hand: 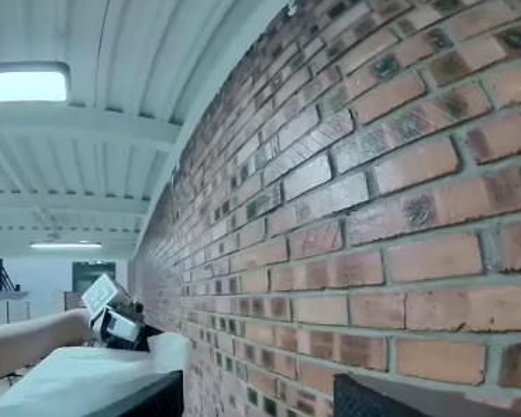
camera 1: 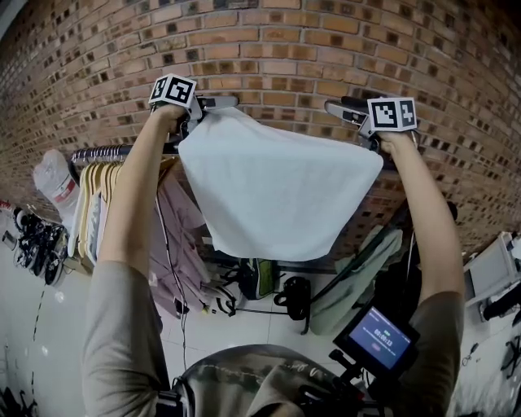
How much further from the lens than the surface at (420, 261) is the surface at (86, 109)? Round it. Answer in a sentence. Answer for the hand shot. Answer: With the surface at (420, 261) set to zero depth, the surface at (86, 109) sits at 1.0 meters.
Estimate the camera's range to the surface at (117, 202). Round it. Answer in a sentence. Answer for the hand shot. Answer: The camera sees the surface at (117, 202) at a depth of 2.5 meters.
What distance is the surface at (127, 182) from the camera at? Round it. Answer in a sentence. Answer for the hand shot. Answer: The camera depth at the surface at (127, 182) is 2.3 meters.
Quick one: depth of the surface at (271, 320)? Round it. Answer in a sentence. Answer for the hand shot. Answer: The surface at (271, 320) appears at a camera distance of 0.4 meters.
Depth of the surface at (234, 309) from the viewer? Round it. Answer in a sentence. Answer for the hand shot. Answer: The distance from the camera to the surface at (234, 309) is 0.5 meters.
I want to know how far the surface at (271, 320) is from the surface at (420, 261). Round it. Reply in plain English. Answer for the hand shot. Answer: Straight-line distance, the surface at (271, 320) to the surface at (420, 261): 0.3 meters.
